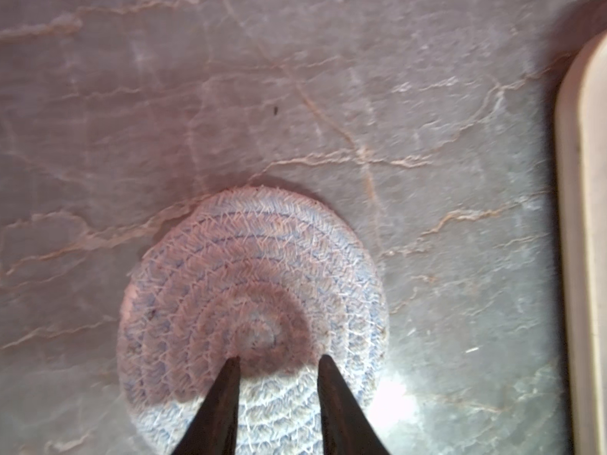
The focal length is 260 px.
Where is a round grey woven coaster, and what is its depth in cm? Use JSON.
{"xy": [258, 283], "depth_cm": 9.8}
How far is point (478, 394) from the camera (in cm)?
12.0
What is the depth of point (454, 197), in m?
0.113
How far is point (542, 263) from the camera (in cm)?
12.1
